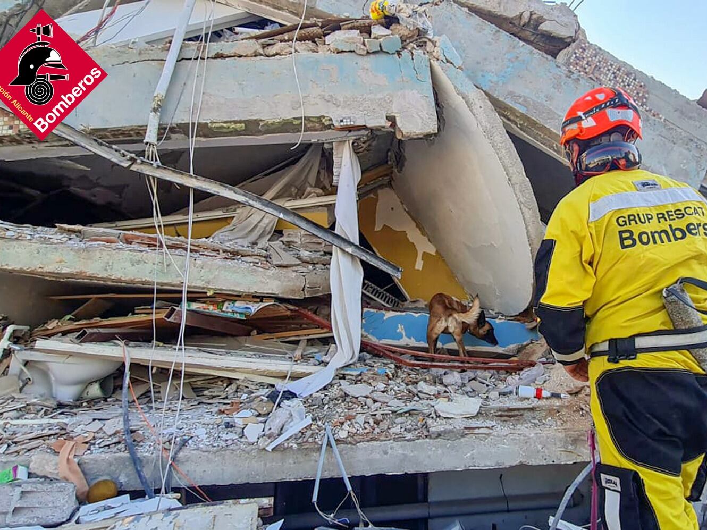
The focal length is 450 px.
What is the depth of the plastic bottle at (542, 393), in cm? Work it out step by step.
Edges: (514, 390), (569, 396)
Real size ≈ 38.2 cm
Apparent size = √((569 − 514)² + (396 − 390)²) = 55 px
Distance = focal length × real size ÷ apparent size = 450 × 38.2 ÷ 55 = 312.5 cm
